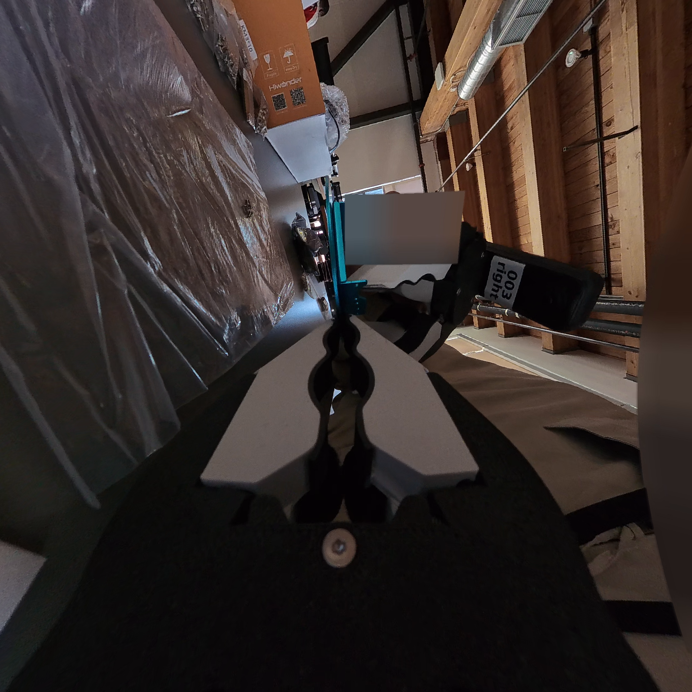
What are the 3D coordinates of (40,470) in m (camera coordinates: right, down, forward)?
(-0.065, 0.027, 0.062)

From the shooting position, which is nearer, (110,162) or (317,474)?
(317,474)

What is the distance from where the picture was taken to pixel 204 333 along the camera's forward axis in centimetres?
13.3

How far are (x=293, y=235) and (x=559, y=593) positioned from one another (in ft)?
1.528

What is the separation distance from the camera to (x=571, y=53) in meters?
2.588

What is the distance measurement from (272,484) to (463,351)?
206.85 inches

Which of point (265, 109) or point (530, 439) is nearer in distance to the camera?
point (530, 439)

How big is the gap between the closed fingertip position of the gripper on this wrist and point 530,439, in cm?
22.1

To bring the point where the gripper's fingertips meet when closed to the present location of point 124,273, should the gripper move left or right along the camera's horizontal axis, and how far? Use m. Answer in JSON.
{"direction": "left", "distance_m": 0.071}

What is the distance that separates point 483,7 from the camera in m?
3.079

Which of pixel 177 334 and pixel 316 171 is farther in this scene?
pixel 316 171

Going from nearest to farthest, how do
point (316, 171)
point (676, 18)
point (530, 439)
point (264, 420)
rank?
point (264, 420) → point (530, 439) → point (316, 171) → point (676, 18)

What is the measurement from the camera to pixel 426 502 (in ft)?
0.196

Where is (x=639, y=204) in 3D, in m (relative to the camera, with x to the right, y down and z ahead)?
(2.295, -1.104, 2.272)

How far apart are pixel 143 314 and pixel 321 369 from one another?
0.206ft

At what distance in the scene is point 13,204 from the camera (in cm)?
6.6

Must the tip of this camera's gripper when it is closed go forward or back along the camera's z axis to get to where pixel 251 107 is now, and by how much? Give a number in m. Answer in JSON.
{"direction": "forward", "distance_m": 0.165}

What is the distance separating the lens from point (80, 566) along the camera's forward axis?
6.5 centimetres

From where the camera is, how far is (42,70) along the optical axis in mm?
80

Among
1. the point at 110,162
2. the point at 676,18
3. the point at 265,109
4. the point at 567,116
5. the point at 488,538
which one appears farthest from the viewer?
the point at 567,116

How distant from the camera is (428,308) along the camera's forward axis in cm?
25.0

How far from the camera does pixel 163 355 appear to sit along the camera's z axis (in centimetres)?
10.4

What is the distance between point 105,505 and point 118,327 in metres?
0.048

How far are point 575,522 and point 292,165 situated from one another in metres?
0.640

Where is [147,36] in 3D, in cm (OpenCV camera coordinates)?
(-8.6, -13.4, 12.6)

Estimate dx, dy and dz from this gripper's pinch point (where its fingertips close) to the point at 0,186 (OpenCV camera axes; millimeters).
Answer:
(-76, -21, -89)

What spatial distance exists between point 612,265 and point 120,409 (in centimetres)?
410.9
